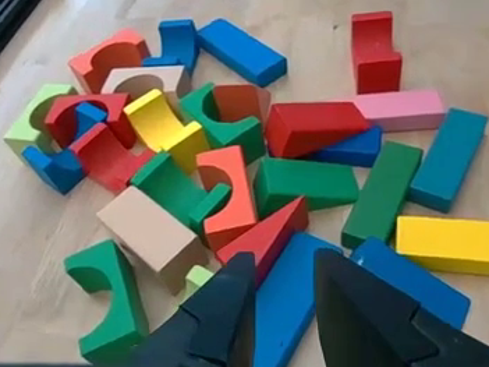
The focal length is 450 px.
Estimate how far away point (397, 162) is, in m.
0.271
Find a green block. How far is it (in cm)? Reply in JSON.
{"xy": [385, 189], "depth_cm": 26.1}
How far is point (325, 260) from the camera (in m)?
0.098
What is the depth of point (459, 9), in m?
0.375
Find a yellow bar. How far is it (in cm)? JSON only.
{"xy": [466, 246], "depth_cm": 23.1}
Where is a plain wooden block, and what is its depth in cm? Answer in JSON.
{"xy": [159, 239], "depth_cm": 24.8}
